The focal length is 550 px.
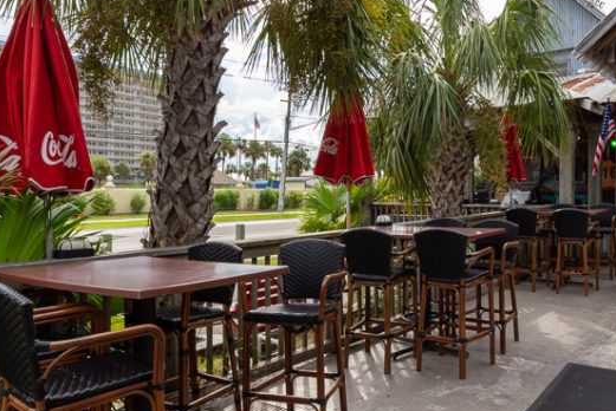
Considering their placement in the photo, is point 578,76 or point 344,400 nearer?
point 344,400

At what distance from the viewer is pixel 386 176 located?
6.98 meters

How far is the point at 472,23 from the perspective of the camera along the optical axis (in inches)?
244

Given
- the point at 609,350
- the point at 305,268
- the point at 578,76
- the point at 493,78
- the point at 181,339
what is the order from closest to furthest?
the point at 181,339 < the point at 305,268 < the point at 609,350 < the point at 493,78 < the point at 578,76

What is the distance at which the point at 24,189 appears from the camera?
122 inches

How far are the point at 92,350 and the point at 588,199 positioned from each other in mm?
8366

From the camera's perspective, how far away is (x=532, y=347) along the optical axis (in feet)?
14.7

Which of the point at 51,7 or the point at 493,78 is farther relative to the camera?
the point at 493,78

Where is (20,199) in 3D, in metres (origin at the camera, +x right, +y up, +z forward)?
(-1.48, 0.03, 3.16)

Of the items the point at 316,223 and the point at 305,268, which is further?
the point at 316,223

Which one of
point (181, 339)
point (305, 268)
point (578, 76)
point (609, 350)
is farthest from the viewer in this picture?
point (578, 76)

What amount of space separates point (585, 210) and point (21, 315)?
6778mm

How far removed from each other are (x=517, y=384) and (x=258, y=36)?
3.26m

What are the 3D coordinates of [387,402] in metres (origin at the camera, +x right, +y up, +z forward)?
(0.53, -1.28, 3.52)

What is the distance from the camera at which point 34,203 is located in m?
3.22

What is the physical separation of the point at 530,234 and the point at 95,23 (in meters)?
5.28

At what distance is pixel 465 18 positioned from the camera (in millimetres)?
6319

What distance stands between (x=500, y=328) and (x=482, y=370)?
49 centimetres

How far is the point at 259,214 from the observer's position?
43.5 metres

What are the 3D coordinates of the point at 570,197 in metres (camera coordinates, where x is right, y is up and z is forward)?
(4.55, 0.13, 9.07)

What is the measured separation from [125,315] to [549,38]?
636 cm

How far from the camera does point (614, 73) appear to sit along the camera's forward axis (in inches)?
329

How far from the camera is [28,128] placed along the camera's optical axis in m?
2.82
